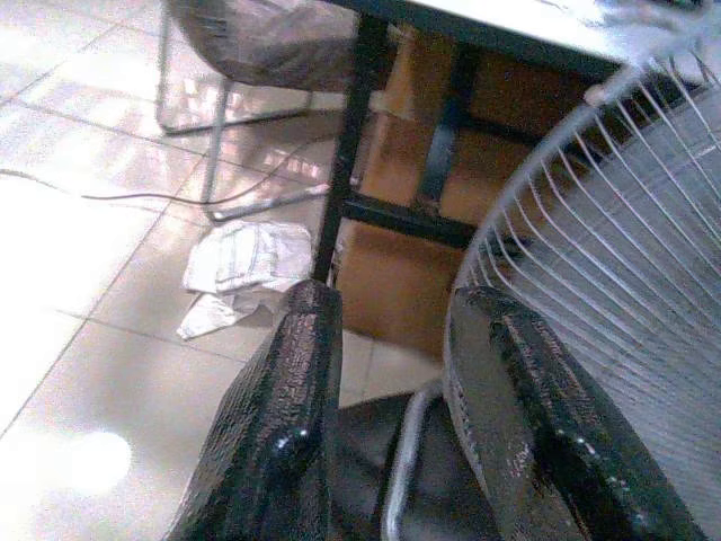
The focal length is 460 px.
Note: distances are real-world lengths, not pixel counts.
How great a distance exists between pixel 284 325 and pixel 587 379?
0.156 feet

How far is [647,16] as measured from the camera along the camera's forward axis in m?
0.304

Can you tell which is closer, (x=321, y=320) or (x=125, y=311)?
(x=321, y=320)

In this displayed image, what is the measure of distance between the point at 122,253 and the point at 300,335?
3.328 ft

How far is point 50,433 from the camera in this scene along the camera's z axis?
2.422 ft

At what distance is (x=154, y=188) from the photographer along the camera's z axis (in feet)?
3.536

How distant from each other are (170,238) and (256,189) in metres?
0.243

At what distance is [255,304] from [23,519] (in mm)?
479

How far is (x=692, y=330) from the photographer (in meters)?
0.261

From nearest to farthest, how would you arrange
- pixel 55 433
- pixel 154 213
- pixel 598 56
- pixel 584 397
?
pixel 584 397
pixel 598 56
pixel 55 433
pixel 154 213

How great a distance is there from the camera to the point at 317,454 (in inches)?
2.42

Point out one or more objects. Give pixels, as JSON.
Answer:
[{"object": "fan grille", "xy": [608, 225]}]

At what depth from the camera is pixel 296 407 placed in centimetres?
6.1

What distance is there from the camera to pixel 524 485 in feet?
0.216

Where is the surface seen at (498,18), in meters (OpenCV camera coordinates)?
(0.085, -0.150, 0.275)

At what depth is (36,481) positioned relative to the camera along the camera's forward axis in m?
0.694

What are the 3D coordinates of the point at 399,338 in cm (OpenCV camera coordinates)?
(7.7, 14.4, 88.6)

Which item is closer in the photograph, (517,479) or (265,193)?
(517,479)
